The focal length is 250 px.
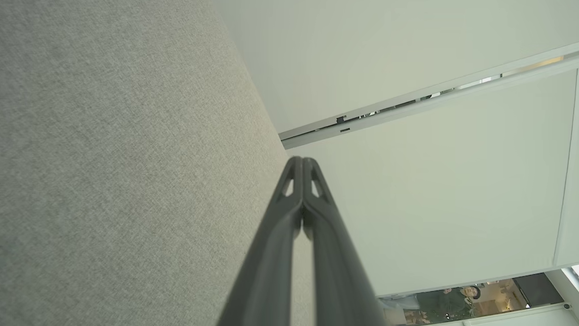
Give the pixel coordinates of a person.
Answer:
(468, 292)

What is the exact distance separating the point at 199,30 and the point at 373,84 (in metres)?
0.619

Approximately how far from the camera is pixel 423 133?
2.721 feet

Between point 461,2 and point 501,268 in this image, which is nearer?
point 461,2

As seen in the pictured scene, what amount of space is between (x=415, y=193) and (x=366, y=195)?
18.3cm

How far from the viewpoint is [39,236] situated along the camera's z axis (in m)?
0.129

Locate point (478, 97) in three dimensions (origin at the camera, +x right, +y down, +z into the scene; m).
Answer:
(0.583, -0.200, 0.728)

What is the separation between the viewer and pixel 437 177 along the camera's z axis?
0.899 m

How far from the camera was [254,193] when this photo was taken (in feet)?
1.102

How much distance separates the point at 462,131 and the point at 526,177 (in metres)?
0.298

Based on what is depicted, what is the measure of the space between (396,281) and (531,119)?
899 mm

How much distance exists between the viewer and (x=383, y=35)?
0.704 metres

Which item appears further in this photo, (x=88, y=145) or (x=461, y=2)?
(x=461, y=2)

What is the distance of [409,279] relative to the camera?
46.75 inches

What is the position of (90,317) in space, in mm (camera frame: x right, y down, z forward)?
(-118, 92, 145)

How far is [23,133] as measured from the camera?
128 mm

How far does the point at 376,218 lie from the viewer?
1046 millimetres

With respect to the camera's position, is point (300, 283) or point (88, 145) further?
point (300, 283)
